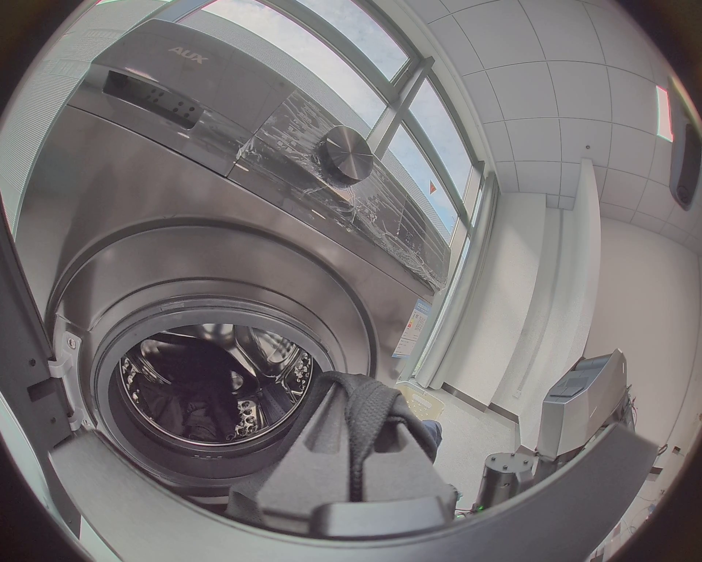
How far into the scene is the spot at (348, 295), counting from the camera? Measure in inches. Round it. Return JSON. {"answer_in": 9}
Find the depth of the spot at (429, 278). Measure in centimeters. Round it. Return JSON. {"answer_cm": 31}
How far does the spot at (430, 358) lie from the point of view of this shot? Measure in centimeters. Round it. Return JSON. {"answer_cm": 189}
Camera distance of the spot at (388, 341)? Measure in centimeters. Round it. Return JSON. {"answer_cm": 29}
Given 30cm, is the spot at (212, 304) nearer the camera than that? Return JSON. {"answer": true}
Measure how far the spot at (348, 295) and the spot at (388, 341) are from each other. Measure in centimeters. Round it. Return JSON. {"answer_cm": 12}
